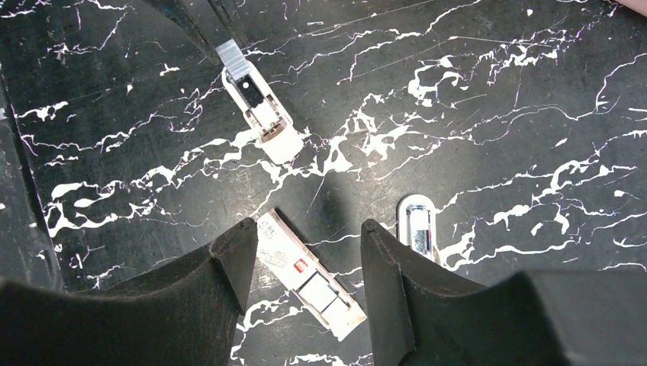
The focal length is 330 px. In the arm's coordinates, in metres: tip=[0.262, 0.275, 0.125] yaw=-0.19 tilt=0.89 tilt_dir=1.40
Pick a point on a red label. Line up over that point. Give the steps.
Red label: at (300, 264)
Spot straight below the gripper: (316, 211)
Gap right in the picture: about -0.012 m
Gap up in the picture: about -0.038 m
Picture right, in the arm's axes = (cos(yaw), sin(yaw)) = (cos(-0.19), sin(-0.19)) = (0.982, -0.189)
Picture up, in the arm's axes = (-sin(yaw), cos(yaw)) = (0.189, 0.982)
Move = gap right * picture right + gap up * picture up = -0.012 * (0.982, -0.189) + (-0.038) * (0.189, 0.982) = (-0.019, -0.035) m
Target = tip + move = (0.262, 0.275) + (-0.019, -0.035) = (0.243, 0.240) m
Distance to move = sqrt((-0.019)^2 + (-0.035)^2) = 0.040 m
Lined up already (within 0.02 m)? 0.040 >= 0.02, so no
